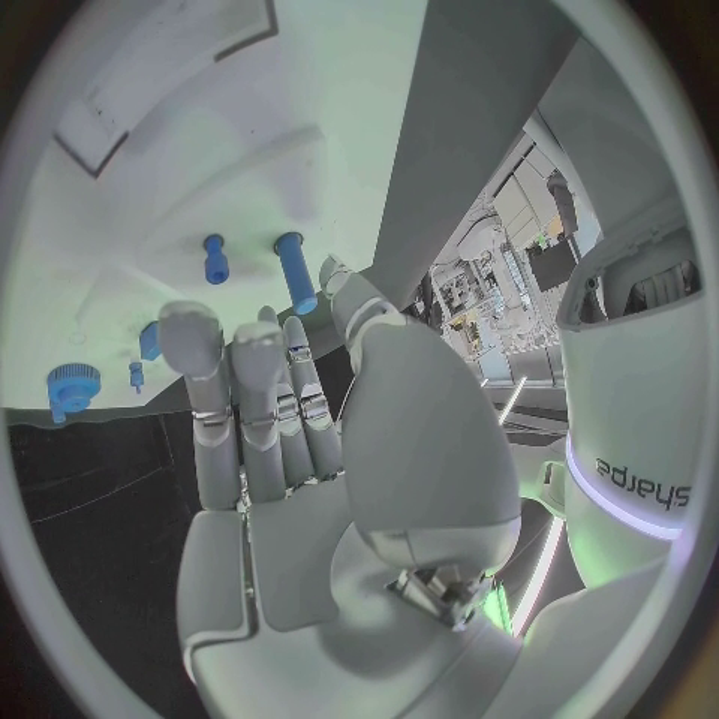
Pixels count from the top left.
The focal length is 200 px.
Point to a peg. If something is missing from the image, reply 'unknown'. x=295, y=270
